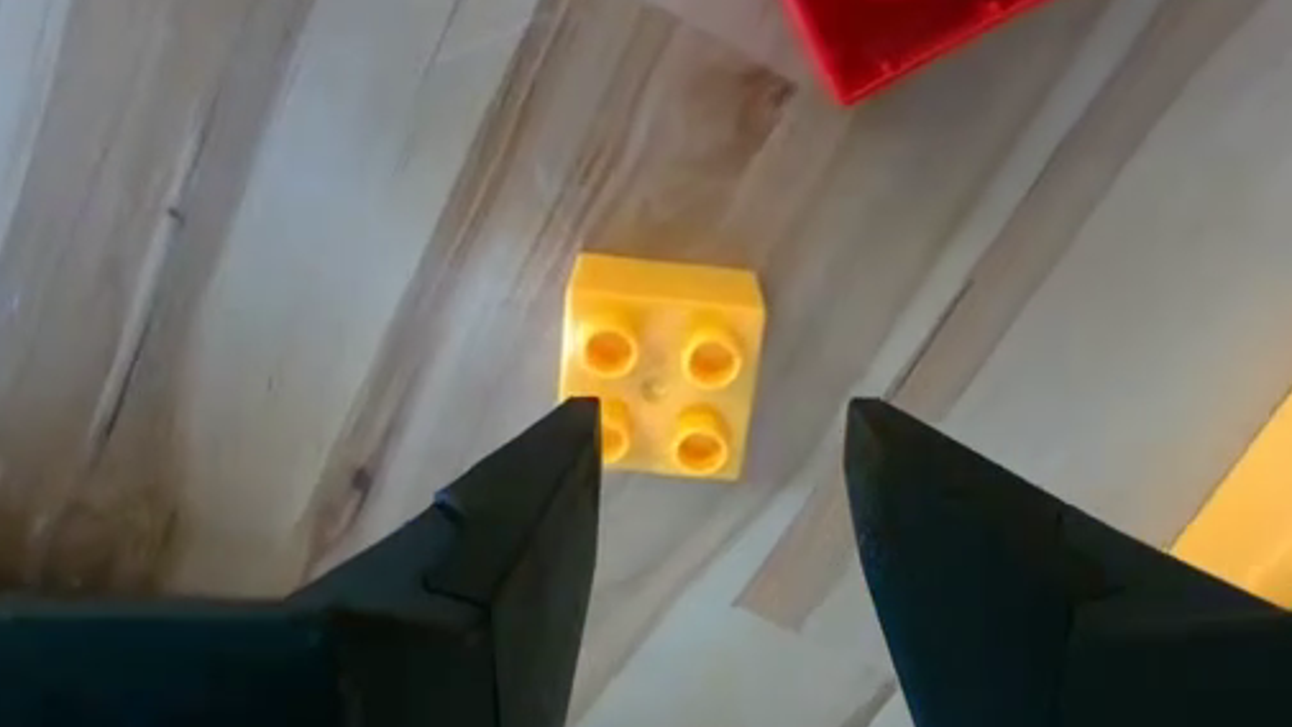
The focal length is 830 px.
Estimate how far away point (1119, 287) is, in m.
0.149
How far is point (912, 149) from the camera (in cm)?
14.1
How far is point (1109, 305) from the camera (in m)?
0.150
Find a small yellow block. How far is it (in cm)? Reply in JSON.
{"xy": [661, 364], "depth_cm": 13.5}
